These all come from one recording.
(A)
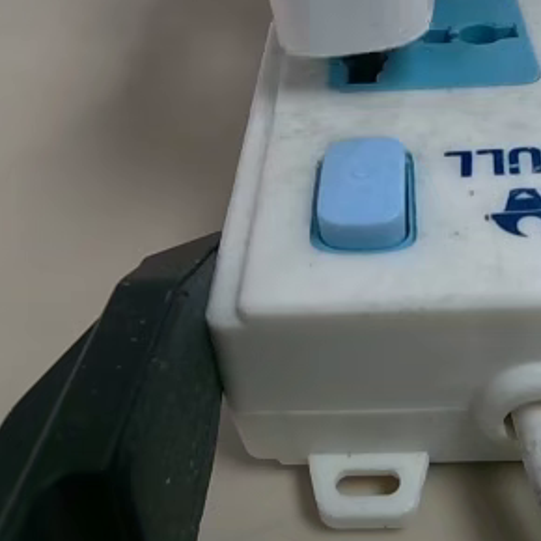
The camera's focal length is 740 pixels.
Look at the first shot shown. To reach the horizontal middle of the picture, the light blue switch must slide left.
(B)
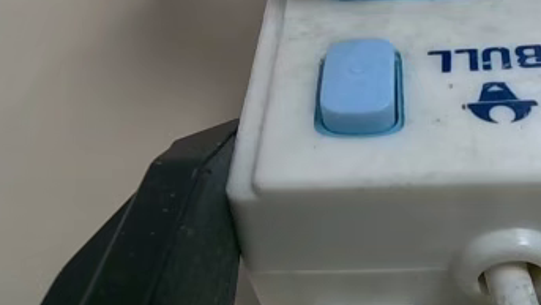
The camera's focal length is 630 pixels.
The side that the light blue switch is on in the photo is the right.
